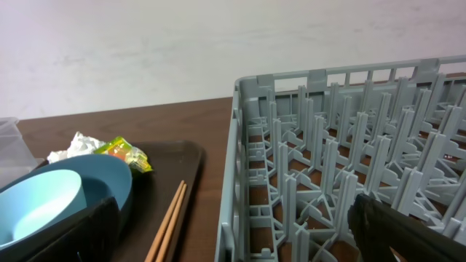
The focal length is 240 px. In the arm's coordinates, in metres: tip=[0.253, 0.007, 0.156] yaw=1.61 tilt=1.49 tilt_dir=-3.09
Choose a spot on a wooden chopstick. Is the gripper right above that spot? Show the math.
Wooden chopstick: pixel (162, 228)
Going straight down, the gripper lands: below the image
Error right in the image ≈ -0.103 m
Error up in the image ≈ 0.119 m
Image right, in the arm's axes = (cos(yaw), sin(yaw)) = (cos(1.61), sin(1.61)) = (-0.039, 0.999)
Image up, in the arm's axes = (-sin(yaw), cos(yaw)) = (-0.999, -0.039)
Move = error right × image right + error up × image up = -0.103 × (-0.039, 0.999) + 0.119 × (-0.999, -0.039) = (-0.115, -0.108) m
Target = tip + move = (0.253, 0.007) + (-0.115, -0.108) = (0.138, -0.101) m
Length of the move = √((-0.115)² + (-0.108)²) = 0.158 m
Lined up (within 0.02 m)? 0.158 ≥ 0.02, so no
